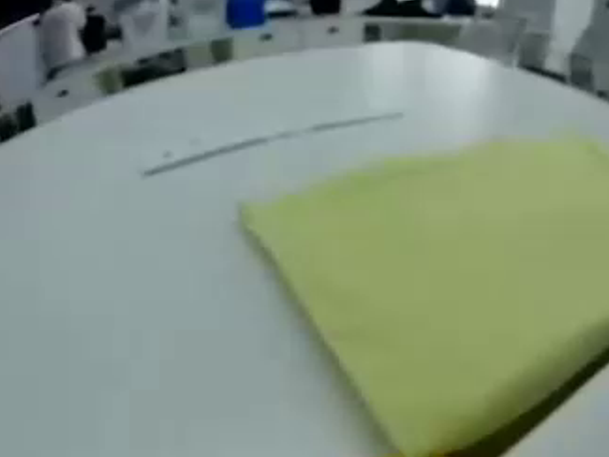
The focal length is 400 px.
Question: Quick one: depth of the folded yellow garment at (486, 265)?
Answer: ~18.5 cm.

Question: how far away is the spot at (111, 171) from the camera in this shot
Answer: ~38.7 cm.

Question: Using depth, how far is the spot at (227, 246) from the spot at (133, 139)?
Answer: ~31.4 cm.

